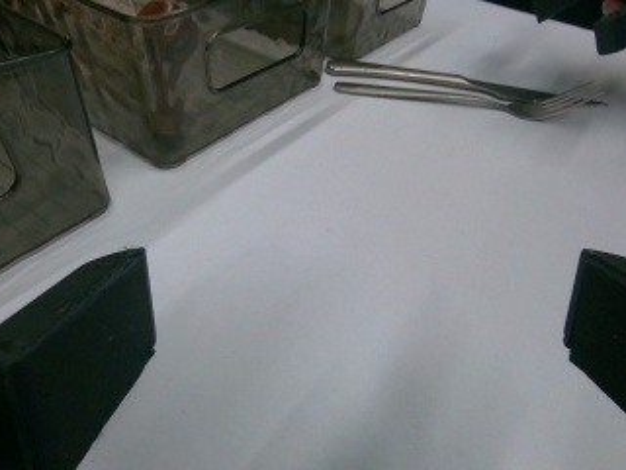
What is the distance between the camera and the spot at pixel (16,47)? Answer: Close to 179 mm.
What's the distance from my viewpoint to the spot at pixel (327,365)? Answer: Its depth is about 161 mm.
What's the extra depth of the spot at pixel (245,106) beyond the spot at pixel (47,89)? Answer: The gap is 101 mm.
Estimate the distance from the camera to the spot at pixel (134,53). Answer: It's roughly 187 mm from the lens.
